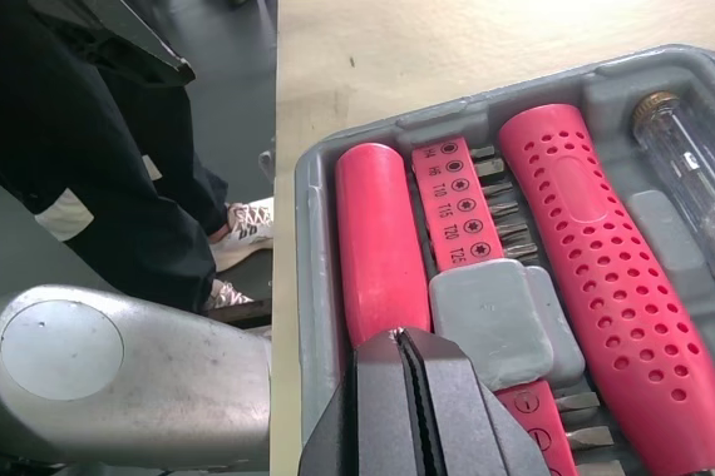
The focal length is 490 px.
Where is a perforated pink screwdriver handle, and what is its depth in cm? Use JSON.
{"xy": [647, 360], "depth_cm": 9.7}
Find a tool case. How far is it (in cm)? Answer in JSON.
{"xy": [606, 90], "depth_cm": 13.7}
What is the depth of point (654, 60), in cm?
13.5
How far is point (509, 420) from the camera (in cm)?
7.0
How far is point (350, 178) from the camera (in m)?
0.141
